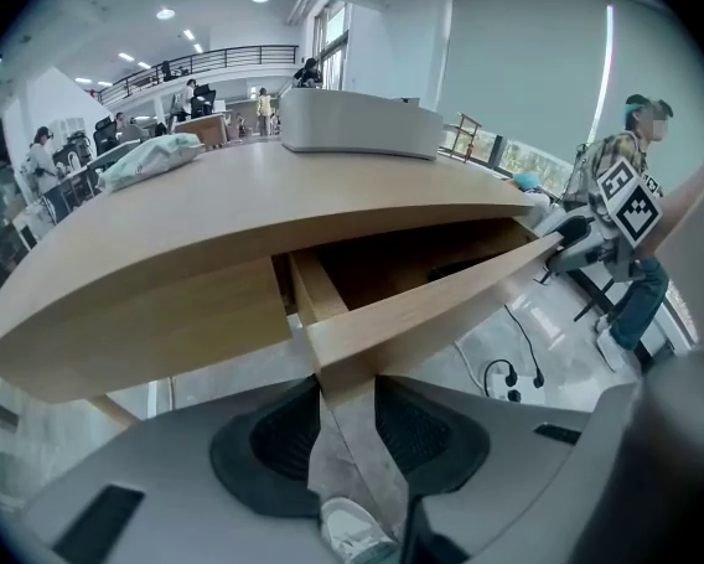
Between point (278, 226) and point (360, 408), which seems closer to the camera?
point (278, 226)

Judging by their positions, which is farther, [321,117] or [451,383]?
[451,383]

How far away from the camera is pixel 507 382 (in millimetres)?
420

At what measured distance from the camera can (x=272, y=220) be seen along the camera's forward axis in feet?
0.242

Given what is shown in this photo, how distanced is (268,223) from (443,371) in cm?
57.9

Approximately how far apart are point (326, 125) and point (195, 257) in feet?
0.800

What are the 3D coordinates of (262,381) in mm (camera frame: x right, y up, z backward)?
(-232, -257, -419)

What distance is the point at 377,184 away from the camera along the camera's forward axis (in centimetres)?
12.5

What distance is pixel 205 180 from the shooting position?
128mm

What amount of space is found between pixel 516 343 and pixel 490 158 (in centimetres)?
211.6

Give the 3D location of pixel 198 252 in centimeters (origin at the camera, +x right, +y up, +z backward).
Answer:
(-6.2, 1.2, -6.2)

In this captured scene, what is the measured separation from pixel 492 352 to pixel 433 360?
237 millimetres

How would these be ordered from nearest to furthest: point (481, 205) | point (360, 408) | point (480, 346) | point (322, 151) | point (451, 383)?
point (481, 205)
point (322, 151)
point (360, 408)
point (451, 383)
point (480, 346)

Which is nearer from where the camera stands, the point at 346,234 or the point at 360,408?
the point at 346,234

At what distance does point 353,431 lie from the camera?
0.358m

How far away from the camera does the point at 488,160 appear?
1.617 meters

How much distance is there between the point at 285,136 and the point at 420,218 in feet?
0.941

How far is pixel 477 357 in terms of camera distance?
0.511m

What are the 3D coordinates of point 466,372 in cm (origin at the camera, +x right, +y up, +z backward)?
(34.5, -26.8, -47.8)

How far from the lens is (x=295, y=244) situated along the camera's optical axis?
8.2 centimetres

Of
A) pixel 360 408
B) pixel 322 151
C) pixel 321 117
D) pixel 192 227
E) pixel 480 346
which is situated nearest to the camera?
pixel 192 227

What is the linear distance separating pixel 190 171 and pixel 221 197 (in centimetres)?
16.7

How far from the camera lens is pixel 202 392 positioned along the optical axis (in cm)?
36.5
